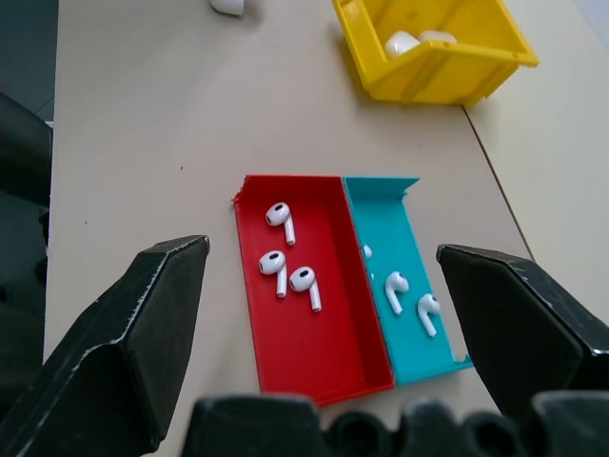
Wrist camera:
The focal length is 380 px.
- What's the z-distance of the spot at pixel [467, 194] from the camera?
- roughly 356 millimetres
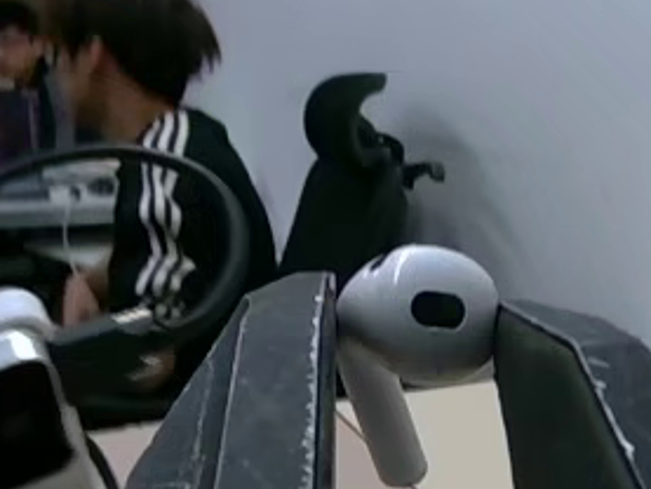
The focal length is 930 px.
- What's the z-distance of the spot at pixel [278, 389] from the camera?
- roughly 72 millimetres
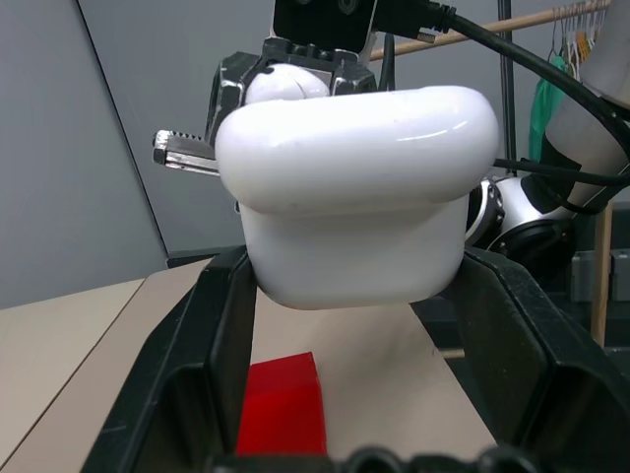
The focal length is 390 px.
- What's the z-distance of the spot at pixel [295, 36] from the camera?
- roughly 151 millimetres
